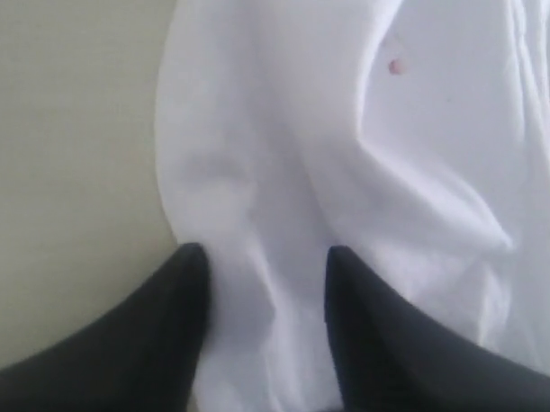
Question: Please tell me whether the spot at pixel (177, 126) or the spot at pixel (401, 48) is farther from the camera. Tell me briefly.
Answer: The spot at pixel (401, 48), by depth.

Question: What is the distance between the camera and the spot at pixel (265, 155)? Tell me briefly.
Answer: Close to 13.8 centimeters.

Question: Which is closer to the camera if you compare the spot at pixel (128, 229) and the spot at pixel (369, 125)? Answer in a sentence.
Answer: The spot at pixel (128, 229) is closer.

